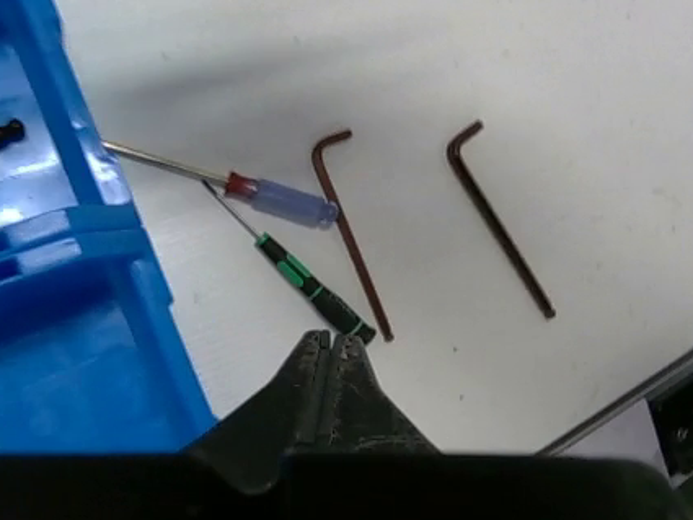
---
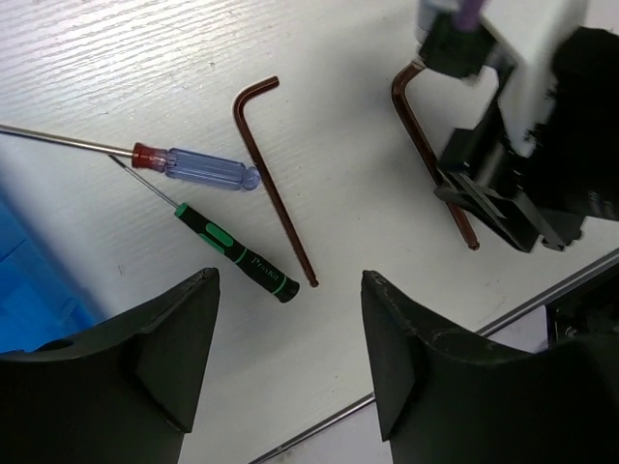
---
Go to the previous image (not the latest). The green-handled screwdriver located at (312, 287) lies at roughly 0.41 metres from the camera.
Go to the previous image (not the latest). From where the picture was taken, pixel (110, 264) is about 0.31 metres away.
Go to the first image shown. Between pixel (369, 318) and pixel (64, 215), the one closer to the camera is pixel (64, 215).
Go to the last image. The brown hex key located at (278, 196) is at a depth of 0.25 metres.
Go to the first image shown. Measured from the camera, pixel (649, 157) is 0.57 metres away.
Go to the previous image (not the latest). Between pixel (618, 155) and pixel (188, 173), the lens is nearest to pixel (188, 173).
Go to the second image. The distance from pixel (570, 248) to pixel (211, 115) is 0.35 metres.
